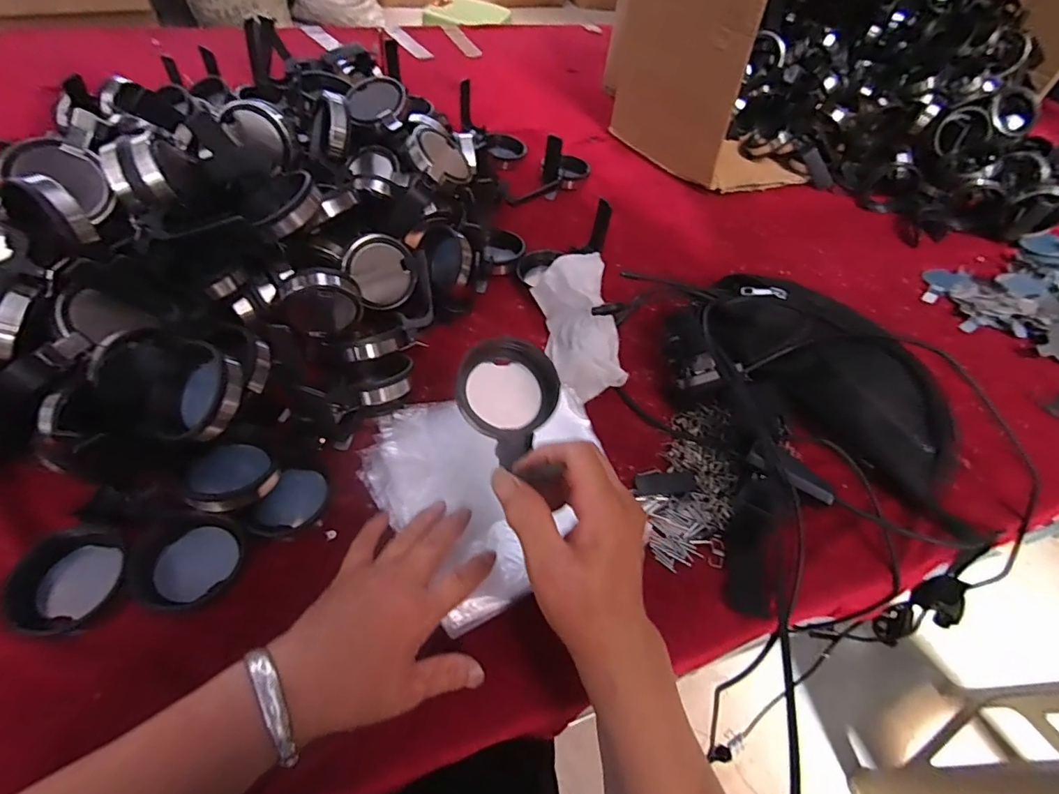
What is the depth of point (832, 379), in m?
0.453
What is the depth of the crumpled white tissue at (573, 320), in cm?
52.4
